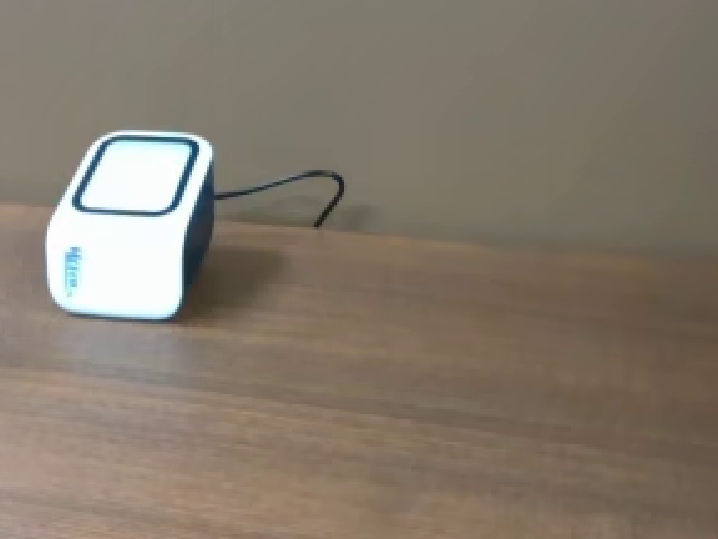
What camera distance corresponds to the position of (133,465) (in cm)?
39.2

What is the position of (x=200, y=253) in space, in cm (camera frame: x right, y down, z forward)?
(-10.8, -1.1, 54.7)

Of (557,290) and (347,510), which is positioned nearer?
(347,510)

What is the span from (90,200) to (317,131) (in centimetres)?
19.4

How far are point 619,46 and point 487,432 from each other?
0.306 m

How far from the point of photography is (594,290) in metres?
0.571

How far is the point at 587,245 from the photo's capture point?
639mm

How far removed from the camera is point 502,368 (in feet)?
1.572

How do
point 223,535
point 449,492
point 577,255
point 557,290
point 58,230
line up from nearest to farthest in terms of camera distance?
point 223,535 < point 449,492 < point 58,230 < point 557,290 < point 577,255

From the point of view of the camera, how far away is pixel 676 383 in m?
0.472

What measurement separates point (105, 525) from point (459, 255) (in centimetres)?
34.3

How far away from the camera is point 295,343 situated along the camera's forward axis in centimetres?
49.8

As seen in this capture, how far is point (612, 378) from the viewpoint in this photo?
0.475 meters

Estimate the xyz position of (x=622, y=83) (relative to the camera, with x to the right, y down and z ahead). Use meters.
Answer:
(0.187, -0.133, 0.583)

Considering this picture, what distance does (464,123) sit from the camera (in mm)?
613

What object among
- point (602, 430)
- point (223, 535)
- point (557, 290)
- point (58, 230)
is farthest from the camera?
point (557, 290)

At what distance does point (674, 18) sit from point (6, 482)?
1.654ft

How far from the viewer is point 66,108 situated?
657 mm

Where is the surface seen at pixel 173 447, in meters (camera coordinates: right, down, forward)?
(-0.094, 0.089, 0.405)

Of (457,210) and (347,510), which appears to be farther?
(457,210)

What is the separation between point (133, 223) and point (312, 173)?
0.617 feet

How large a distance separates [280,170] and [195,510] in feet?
1.131
